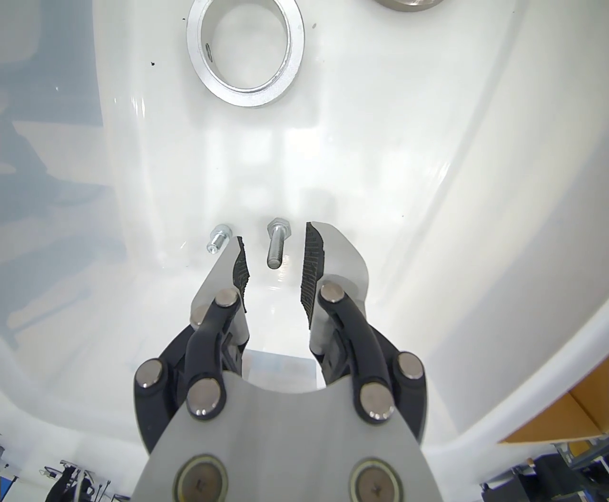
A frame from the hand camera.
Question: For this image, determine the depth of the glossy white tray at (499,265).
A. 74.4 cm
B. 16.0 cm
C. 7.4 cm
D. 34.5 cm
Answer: B. 16.0 cm

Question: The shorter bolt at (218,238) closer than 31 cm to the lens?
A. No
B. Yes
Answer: B. Yes

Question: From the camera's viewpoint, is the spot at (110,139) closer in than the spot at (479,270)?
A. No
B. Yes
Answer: B. Yes

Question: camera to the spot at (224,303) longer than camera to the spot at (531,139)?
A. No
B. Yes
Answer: A. No

